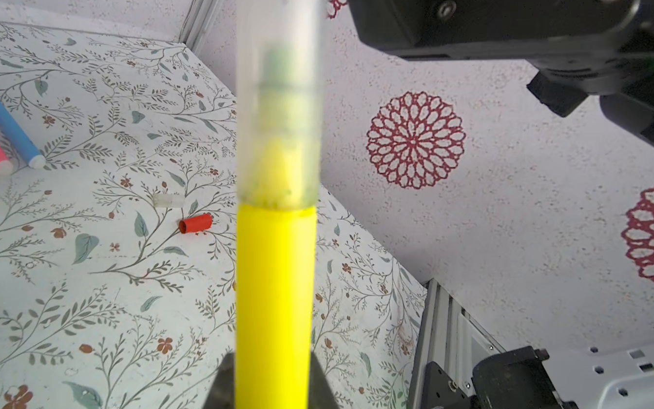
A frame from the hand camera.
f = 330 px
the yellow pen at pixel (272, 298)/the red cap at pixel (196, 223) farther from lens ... the red cap
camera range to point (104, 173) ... 340 mm
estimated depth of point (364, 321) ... 483 mm
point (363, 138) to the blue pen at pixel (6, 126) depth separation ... 389 mm
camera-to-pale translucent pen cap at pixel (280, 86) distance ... 51 mm
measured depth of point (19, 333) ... 212 mm
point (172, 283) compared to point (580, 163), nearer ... point (172, 283)
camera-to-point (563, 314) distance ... 642 mm
